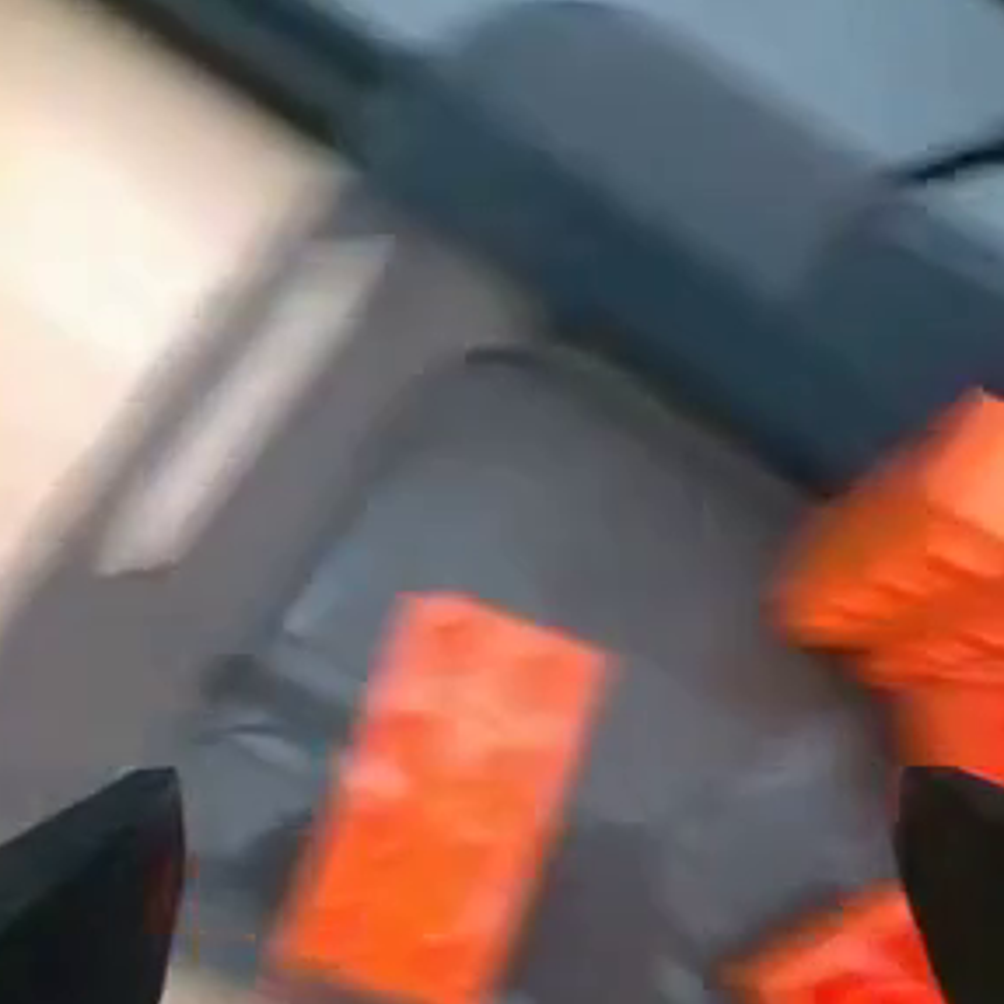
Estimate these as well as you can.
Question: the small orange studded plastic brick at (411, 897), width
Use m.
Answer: 0.028 m

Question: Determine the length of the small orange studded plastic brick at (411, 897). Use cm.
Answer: 5.0 cm

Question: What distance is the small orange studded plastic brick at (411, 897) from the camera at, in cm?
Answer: 13.7 cm

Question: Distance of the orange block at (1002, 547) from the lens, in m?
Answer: 0.153 m

